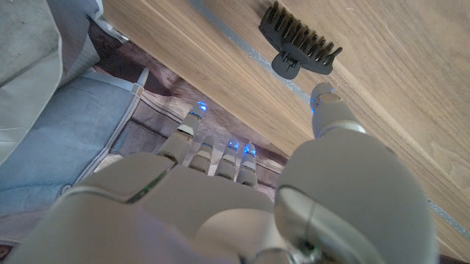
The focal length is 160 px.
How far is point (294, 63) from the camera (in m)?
0.208
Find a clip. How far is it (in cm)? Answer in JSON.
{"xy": [300, 45], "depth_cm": 20.9}
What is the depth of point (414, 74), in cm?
20.2
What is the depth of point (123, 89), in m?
0.413
